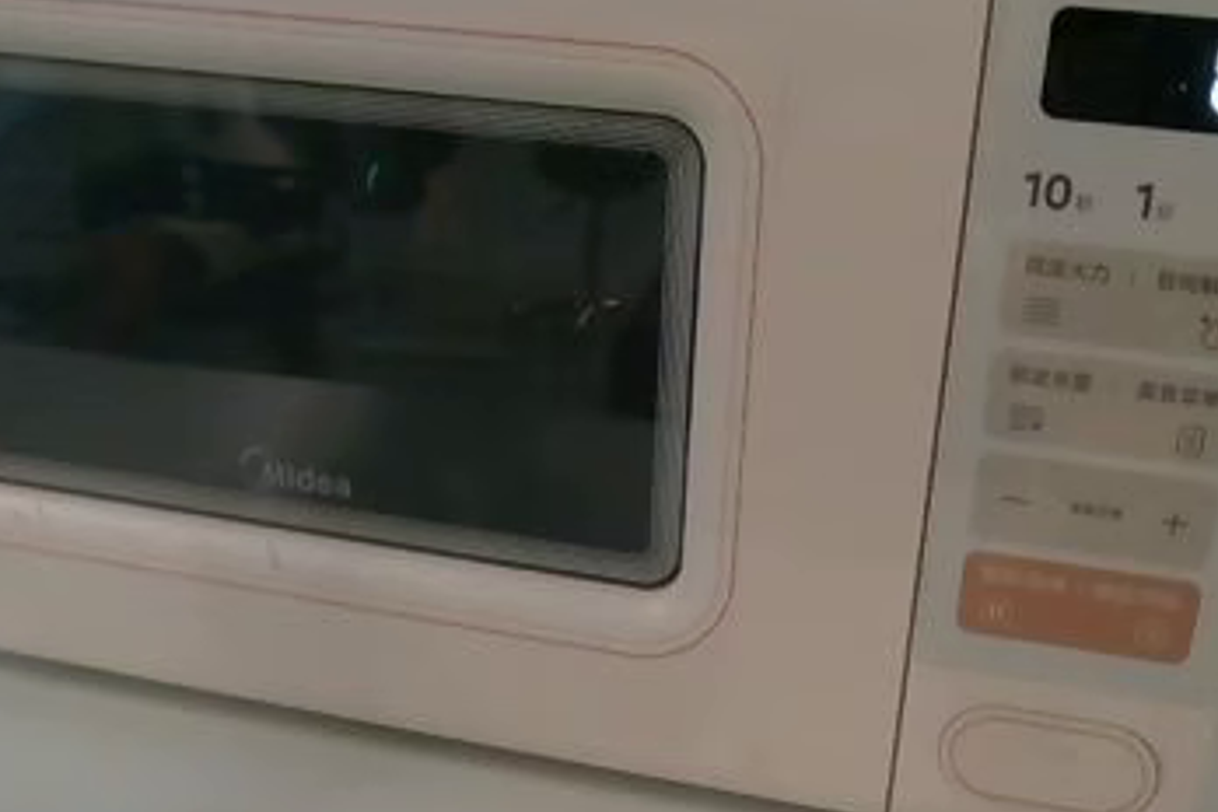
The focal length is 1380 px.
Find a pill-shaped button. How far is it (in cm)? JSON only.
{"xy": [1055, 757], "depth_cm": 36.2}
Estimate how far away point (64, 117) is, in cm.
36.0
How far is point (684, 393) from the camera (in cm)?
35.4
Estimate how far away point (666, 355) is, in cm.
35.1
